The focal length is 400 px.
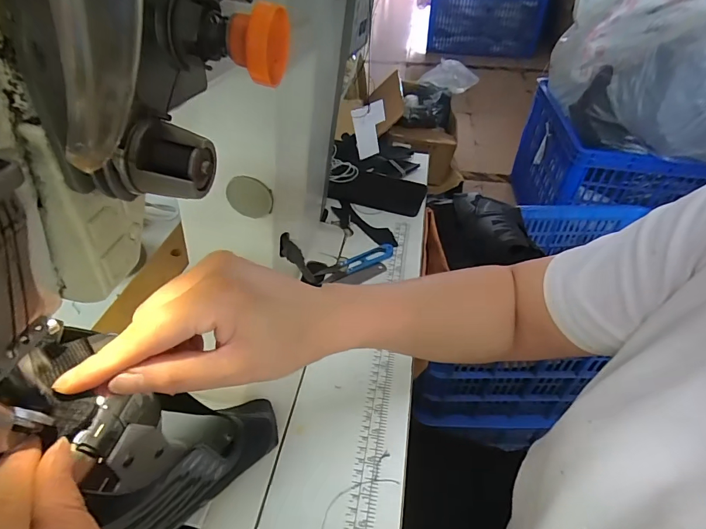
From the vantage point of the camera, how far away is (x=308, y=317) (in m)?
0.22

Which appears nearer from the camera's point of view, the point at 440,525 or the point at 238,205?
the point at 238,205

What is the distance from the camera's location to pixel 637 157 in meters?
1.28

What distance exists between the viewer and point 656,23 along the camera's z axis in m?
1.36

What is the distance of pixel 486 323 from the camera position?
34.5cm

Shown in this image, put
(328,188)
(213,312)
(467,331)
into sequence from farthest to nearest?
(328,188) → (467,331) → (213,312)

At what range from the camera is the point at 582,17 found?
4.997 ft

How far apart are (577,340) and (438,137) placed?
4.638 feet

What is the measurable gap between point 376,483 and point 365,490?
0.42 inches

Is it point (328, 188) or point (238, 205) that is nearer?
point (238, 205)

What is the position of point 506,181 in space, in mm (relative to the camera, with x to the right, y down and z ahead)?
(837, -454, 2163)

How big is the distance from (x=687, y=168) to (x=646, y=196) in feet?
0.47

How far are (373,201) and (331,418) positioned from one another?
0.36m

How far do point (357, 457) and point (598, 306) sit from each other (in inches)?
9.23

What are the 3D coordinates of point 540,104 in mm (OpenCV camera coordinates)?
(816, -694, 1721)

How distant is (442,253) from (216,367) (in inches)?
18.16

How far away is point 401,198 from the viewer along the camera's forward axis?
24.92 inches

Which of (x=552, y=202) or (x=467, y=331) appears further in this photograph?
(x=552, y=202)

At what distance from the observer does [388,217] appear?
614 millimetres

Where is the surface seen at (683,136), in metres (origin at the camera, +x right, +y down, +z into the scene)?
(0.984, -0.382, 1.181)

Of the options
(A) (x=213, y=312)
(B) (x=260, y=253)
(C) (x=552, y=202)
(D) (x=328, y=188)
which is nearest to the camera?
(A) (x=213, y=312)

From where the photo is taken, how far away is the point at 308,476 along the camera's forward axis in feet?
1.12

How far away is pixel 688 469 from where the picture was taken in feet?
0.67
